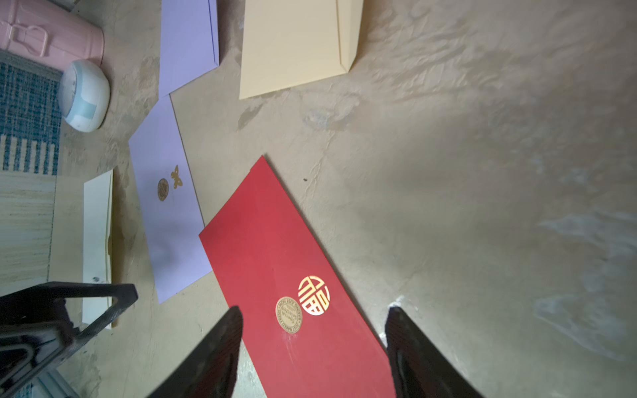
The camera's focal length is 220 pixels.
- Is pulling the cream envelope at (299, 36) to the left in the photo a way to move it away from the lilac envelope at (173, 221)?
- No.
- In a horizontally flipped copy of this photo, is the lilac envelope at (173, 221) to the left or right of the round gold seal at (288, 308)?
- Right.
- If y coordinates were measured upward from the bottom edge of the photo, which of the round gold seal or the cream envelope at (299, 36) would have the smaller y?
- The round gold seal.
- If the screen darkens row by row starting at the bottom, which of the cream envelope at (299, 36) or the lilac envelope at (173, 221) goes dark first?
- The lilac envelope.
- If a cord tied at the lens exactly reached the lilac envelope at (173, 221), would it be too short for the round gold seal?
- No.
- A robot must reject the incorrect claim about distance to the camera. Which does it reject: the lilac envelope at (173, 221) is nearer or the round gold seal is nearer?
- The lilac envelope is nearer.
